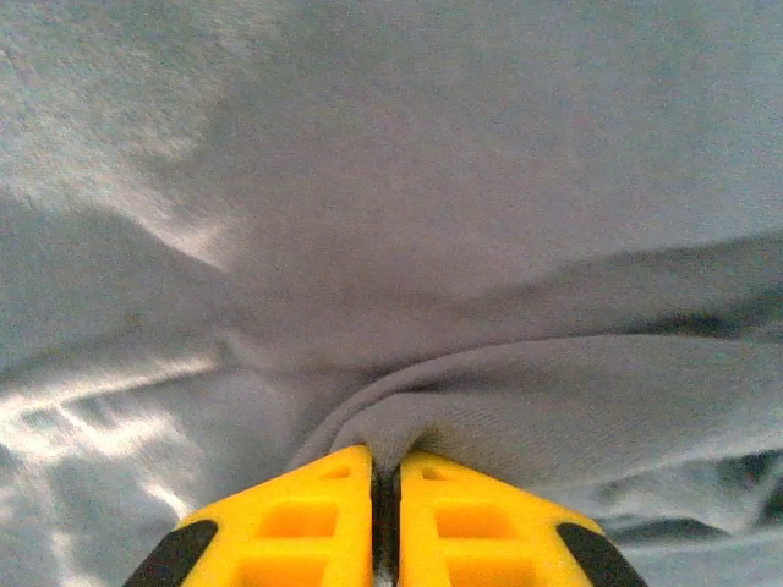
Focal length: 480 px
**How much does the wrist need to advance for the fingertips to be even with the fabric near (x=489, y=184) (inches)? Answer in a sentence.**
Along the gripper's pointing direction, the fabric near (x=489, y=184) lies ahead of the fingertips by 1.5 in.

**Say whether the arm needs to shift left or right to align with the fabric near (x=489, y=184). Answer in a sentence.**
With the gripper as reference, the fabric near (x=489, y=184) sits to the right.

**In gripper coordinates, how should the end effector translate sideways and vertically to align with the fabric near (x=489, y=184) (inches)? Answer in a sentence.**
The alignment correction needed for the fabric near (x=489, y=184) in the gripper's own frame is 0.9 in to the right and 1.9 in up.

